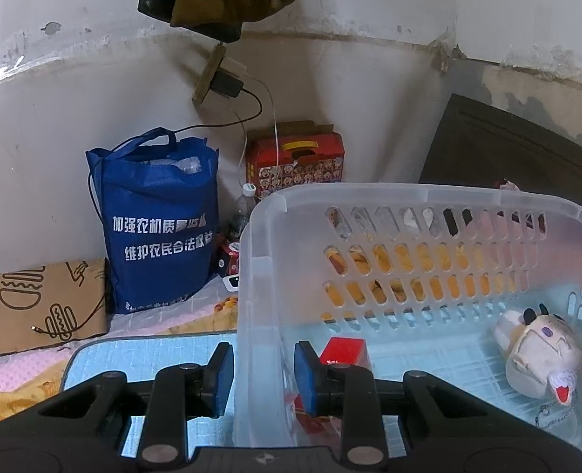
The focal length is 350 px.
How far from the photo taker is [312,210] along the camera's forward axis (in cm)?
19.8

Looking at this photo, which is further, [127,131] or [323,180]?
[323,180]

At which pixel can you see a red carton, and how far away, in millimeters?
(294, 158), 842 millimeters

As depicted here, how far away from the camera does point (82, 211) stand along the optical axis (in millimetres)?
670

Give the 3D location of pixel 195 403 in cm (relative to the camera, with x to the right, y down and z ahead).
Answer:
(-2.6, 4.5, 8.4)

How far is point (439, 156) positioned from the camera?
3.548 feet

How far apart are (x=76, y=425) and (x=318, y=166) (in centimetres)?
87.3

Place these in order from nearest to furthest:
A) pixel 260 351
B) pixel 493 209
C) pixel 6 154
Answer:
pixel 260 351
pixel 493 209
pixel 6 154

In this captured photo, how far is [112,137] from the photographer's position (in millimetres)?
638

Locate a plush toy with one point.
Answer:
(538, 356)

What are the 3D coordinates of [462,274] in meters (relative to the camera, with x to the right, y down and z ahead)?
(0.132, 0.026, 0.242)

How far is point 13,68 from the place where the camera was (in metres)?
0.451

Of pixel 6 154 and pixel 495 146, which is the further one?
pixel 495 146

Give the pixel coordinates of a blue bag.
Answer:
[159, 226]

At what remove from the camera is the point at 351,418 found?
0.068 m

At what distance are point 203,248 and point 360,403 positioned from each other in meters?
0.665

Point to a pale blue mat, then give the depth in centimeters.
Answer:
(150, 356), 24.0 centimeters

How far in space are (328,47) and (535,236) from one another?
744 mm

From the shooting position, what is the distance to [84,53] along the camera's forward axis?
1.722 ft

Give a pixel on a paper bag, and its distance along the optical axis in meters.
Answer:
[47,305], 0.610 meters

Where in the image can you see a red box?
(348, 352)

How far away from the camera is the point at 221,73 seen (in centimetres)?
66.4

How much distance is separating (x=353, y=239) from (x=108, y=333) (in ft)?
2.066
